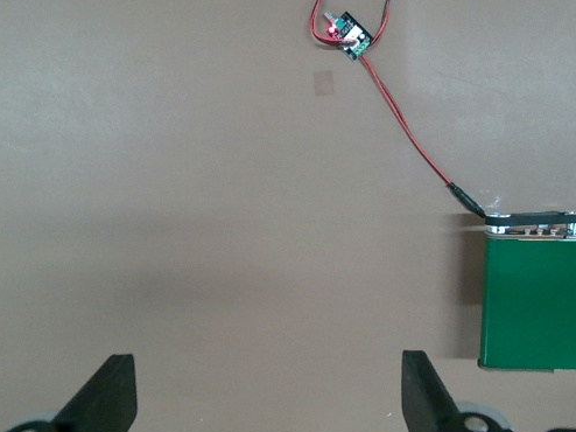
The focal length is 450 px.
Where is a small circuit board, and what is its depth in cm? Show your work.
Location: (344, 28)
Endpoints: (326, 12), (364, 50)
Span in the image = sqrt((364 - 326)^2 + (50 - 12)^2) = 54 px
Actual span ≈ 6.5 cm
Depth = focal length * actual span / span in the image = 450 * 6.5 / 54 = 54.2 cm
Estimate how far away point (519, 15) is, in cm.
53.8
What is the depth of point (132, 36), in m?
0.558
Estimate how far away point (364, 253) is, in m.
0.573
